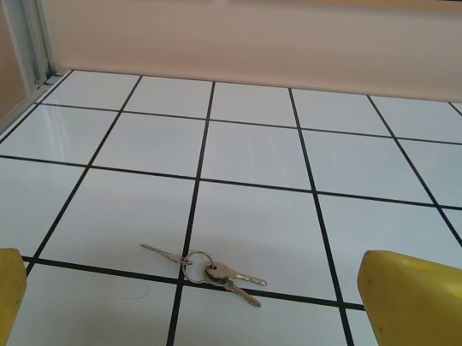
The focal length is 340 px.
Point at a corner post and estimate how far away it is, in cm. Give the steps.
Location: (21, 14)
Edge pixels: (6, 17), (41, 7)
Size in the image = √((41 - 6)² + (17 - 7)²) = 36 px
Actual size ≈ 4.9 cm
Depth = focal length · actual size / size in the image = 340 · 4.9 / 36 = 46.3 cm
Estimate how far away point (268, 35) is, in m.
0.451
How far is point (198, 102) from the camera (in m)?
0.409
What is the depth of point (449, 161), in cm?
32.5
